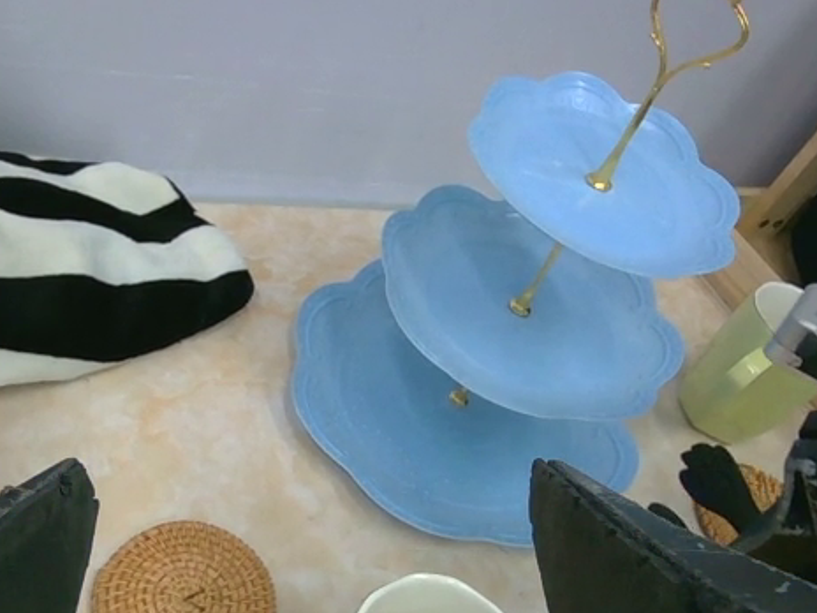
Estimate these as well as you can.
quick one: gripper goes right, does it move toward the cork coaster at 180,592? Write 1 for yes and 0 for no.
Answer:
0
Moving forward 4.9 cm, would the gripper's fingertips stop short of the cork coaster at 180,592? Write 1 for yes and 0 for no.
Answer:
1
